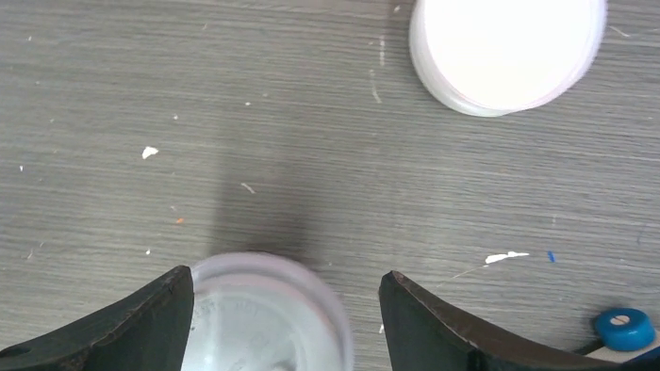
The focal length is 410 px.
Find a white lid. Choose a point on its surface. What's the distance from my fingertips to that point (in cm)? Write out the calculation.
Where the fingertips would meet: pixel (285, 280), depth ≈ 14.9 cm
White lid: pixel (503, 52), depth ≈ 20.4 cm
Ahead = object depth - fingertip depth = 20.4 - 14.9 = 5.5 cm
Right of the fingertips ≈ 10.9 cm
Down from the fingertips ≈ -10.9 cm
Straight-line distance = √(ahead² + right² + down²) = √(5.5² + 10.9² + (-10.9)²) = 16.4 cm
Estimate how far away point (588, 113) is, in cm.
24.4
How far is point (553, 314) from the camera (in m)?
0.26
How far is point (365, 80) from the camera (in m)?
0.24
